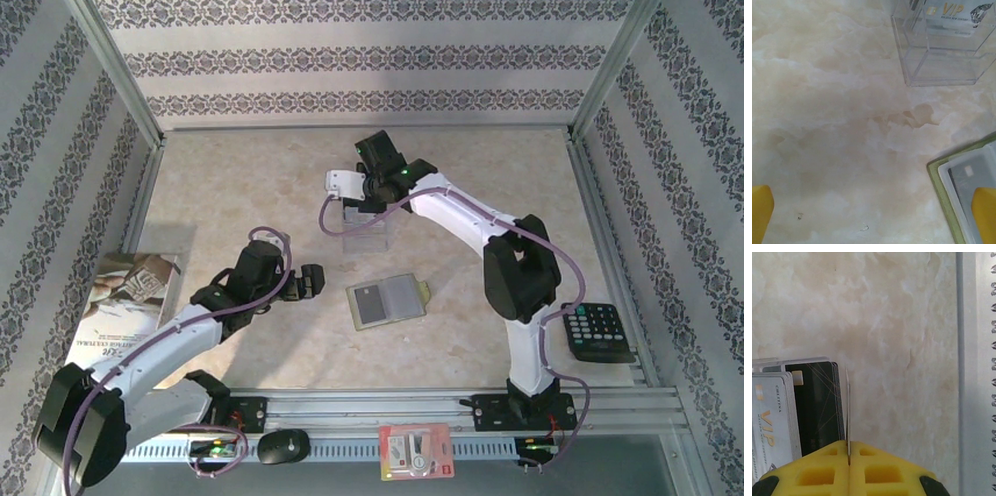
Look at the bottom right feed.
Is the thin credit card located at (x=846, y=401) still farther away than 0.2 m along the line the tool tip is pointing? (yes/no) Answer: no
